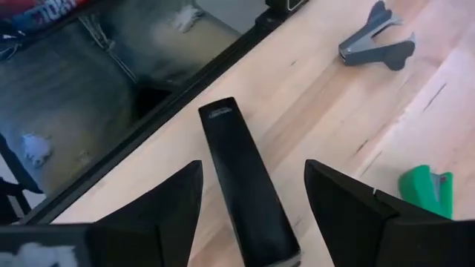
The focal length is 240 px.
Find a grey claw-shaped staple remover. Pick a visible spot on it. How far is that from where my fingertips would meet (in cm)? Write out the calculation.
Where the fingertips would meet: pixel (259, 173), depth ~ 10.9 cm
Grey claw-shaped staple remover: pixel (360, 51), depth ~ 20.1 cm
Forward = object depth - fingertip depth = 20.1 - 10.9 = 9.2 cm
Right of the fingertips ~ 9.3 cm
Down from the fingertips ~ -8.6 cm
Total distance = sqrt(forward**2 + right**2 + down**2) = sqrt(9.2**2 + 9.3**2 + (-8.6)**2) = 15.7 cm
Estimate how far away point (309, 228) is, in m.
0.159
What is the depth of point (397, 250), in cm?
5.6
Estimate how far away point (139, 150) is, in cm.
19.9
